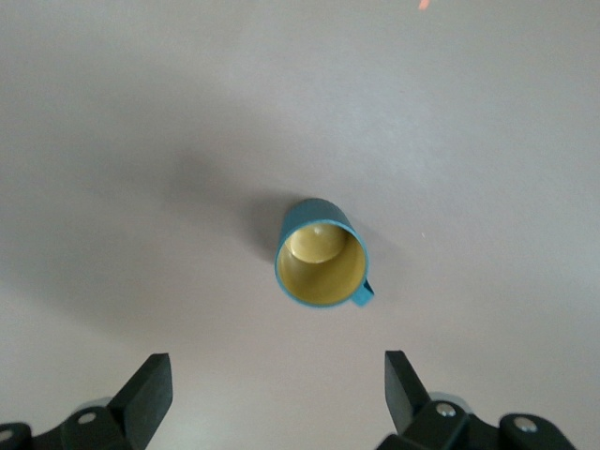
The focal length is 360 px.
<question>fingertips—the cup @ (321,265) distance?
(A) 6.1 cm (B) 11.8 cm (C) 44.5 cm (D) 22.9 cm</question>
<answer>D</answer>
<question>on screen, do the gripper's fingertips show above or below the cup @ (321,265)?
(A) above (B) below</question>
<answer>B</answer>
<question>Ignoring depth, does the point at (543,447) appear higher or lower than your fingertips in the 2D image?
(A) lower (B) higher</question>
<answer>A</answer>
